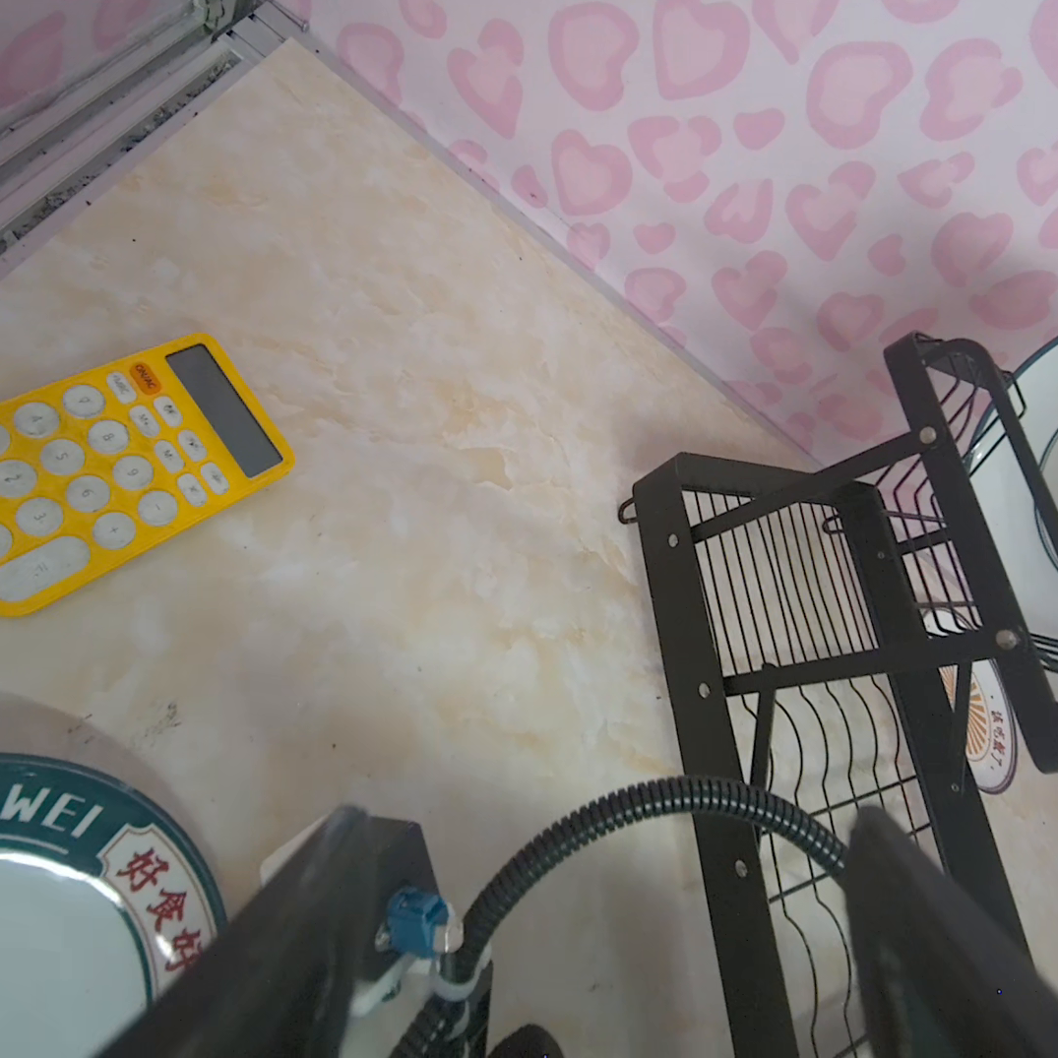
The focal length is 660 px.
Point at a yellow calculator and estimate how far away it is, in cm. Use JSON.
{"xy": [67, 477], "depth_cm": 30.4}
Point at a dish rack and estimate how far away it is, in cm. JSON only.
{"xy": [828, 584], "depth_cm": 62.2}
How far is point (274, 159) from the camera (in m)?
0.450
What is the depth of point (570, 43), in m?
0.499
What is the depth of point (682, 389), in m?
0.627
